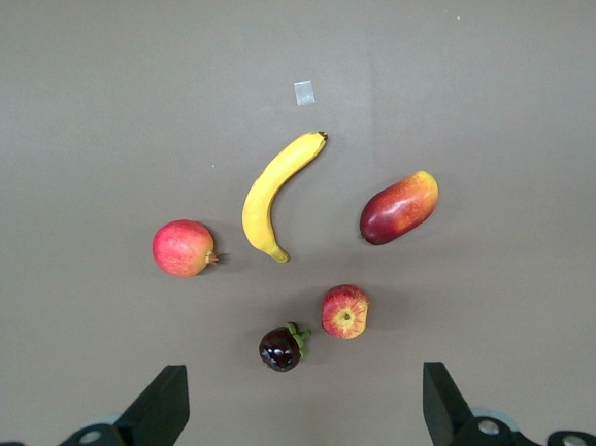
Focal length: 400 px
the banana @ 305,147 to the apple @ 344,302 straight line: 0.209 m
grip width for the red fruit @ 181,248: 0.077 m
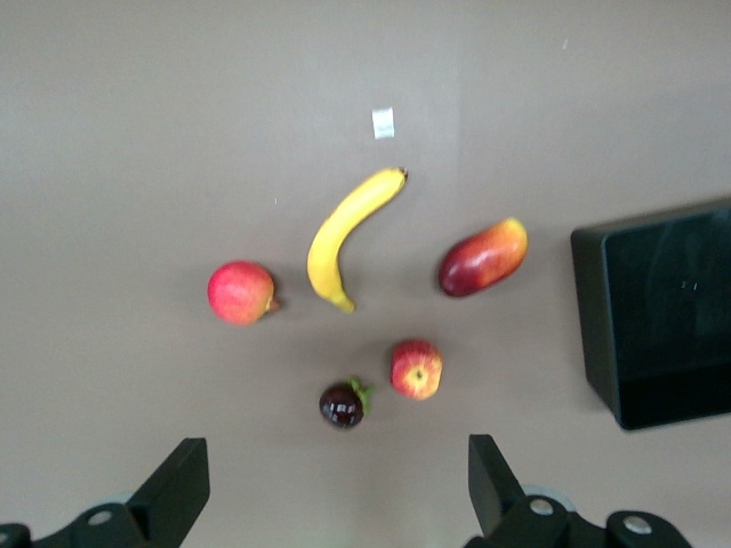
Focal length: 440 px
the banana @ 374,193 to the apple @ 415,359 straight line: 0.203 m
